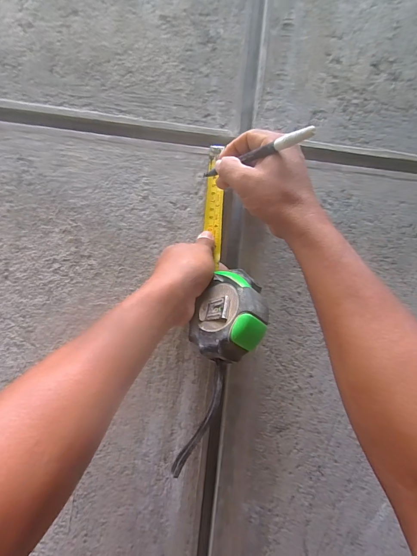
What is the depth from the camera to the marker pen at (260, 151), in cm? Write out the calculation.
Edges: (204, 177), (315, 128)
Physical size parallel to the image plane ~ 12.5 cm
Size in pixels = sqrt((315 - 204)**2 + (177 - 128)**2) = 121 px
Focal length ~ 310 px
Depth = focal length * physical size / size in pixels = 310 * 12.5 / 121 = 32.0 cm
